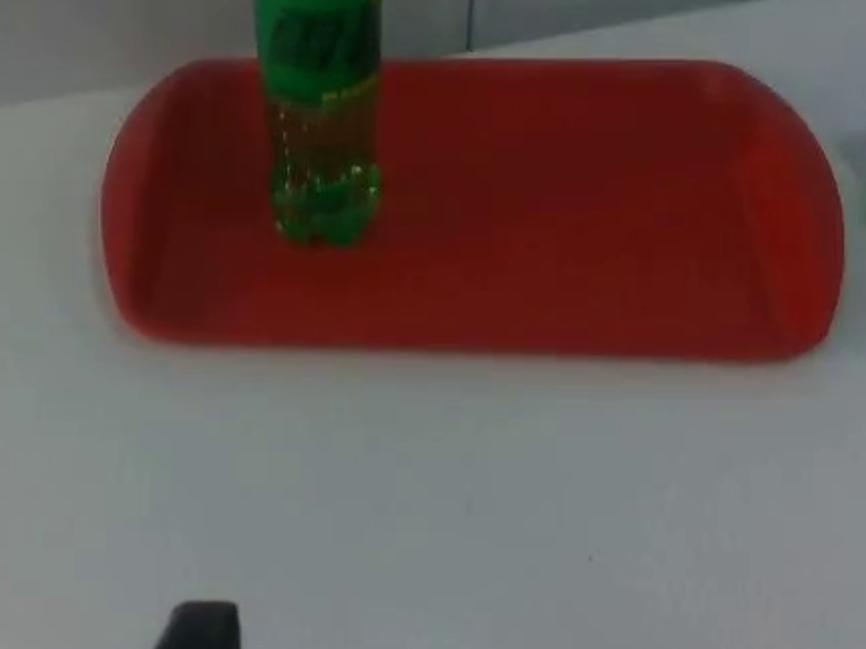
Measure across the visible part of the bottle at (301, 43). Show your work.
True size ≈ 5.8 cm
Edges: (258, 43), (380, 43)
Size in the image = 380 − 258 = 122 px
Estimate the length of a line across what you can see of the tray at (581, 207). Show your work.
True size ≈ 38.1 cm
Edges: (103, 192), (840, 215)
Size in the image = √((840 − 103)² + (215 − 192)²) = 737 px
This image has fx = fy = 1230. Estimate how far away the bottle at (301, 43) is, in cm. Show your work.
Depth = focal length × true size ÷ size in the image = 1230 × 5.8 ÷ 122 = 58.5 cm
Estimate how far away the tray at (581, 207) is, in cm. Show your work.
Depth = focal length × true size ÷ size in the image = 1230 × 38.1 ÷ 737 = 63.6 cm
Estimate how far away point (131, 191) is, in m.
0.664
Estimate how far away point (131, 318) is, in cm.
60.9
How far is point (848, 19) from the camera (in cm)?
81.7
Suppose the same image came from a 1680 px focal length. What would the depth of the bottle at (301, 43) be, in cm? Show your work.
Depth = focal length × true size ÷ size in the image = 1680 × 5.8 ÷ 122 = 79.9 cm
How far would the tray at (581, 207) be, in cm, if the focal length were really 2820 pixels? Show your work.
Depth = focal length × true size ÷ size in the image = 2820 × 38.1 ÷ 737 = 145.8 cm
